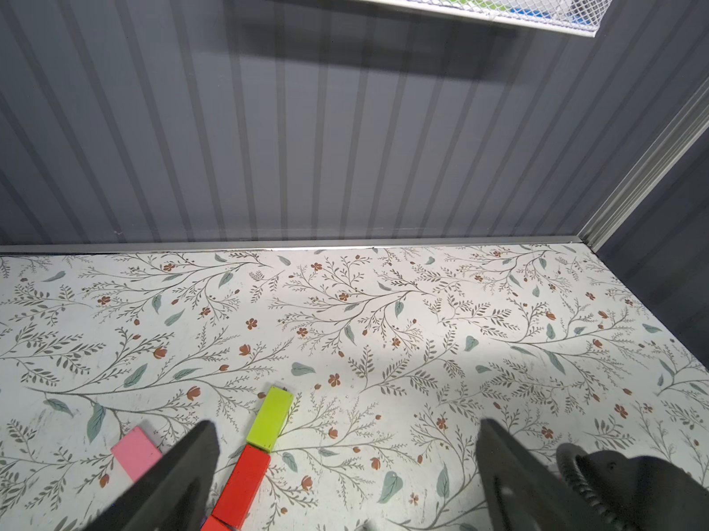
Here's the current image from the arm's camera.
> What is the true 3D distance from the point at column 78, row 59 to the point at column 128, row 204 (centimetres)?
20 centimetres.
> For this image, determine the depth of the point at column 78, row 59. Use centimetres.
34 centimetres.
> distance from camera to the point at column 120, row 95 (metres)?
0.37 metres.
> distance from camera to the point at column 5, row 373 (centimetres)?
33 centimetres.
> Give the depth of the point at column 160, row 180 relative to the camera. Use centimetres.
46 centimetres.
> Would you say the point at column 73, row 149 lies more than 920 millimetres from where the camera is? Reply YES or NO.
NO.
